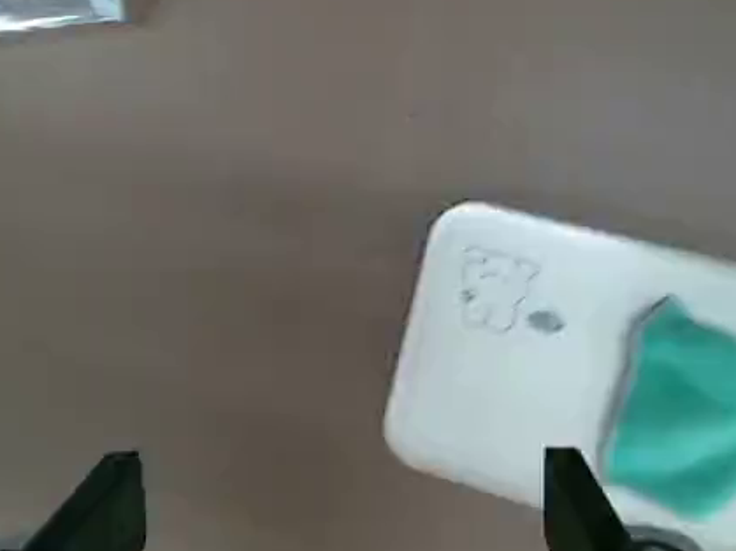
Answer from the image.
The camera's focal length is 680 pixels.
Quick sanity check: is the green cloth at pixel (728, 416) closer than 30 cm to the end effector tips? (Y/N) N
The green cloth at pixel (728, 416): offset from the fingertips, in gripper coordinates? right by 24.5 cm, down by 12.2 cm, forward by 30.4 cm
